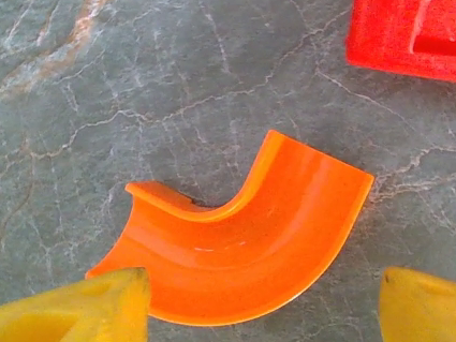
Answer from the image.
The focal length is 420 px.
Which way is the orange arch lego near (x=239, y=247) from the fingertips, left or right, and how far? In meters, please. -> 0.007 m left, roughly.
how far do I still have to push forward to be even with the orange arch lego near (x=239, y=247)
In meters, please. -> About 0.026 m along the axis.
